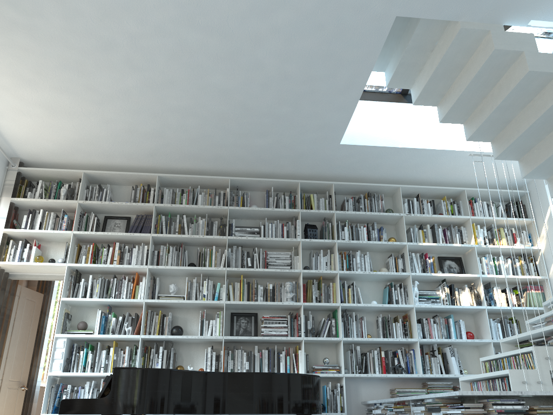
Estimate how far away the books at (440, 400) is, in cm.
352.2
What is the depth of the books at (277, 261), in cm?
556.3
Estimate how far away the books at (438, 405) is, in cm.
351.1
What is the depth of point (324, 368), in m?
5.089
